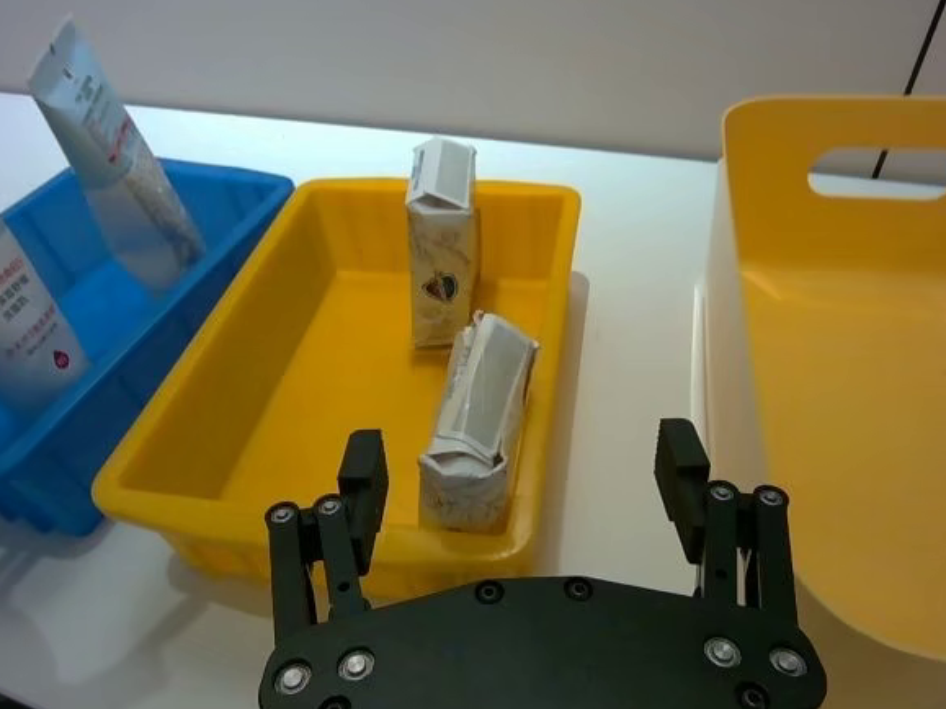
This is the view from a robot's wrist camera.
[INFO] the leaning box at column 481, row 417 real-world length: 7.4 centimetres
